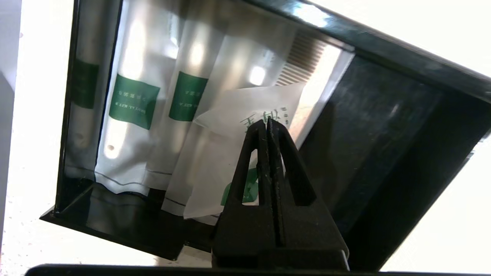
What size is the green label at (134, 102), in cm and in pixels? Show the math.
True size ≈ 2.6 cm
Opposite edges: (112, 96), (154, 108)
Size in the image = √((154 − 112)² + (108 − 96)²) = 44 px
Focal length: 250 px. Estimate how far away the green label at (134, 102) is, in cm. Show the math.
Distance = focal length × true size / size in the image = 250 × 2.6 / 44 = 14.8 cm
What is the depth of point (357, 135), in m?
0.164
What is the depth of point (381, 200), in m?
0.171
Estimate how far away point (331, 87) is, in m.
0.150
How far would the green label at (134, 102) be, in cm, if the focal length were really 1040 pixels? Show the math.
Distance = focal length × true size / size in the image = 1040 × 2.6 / 44 = 61.5 cm
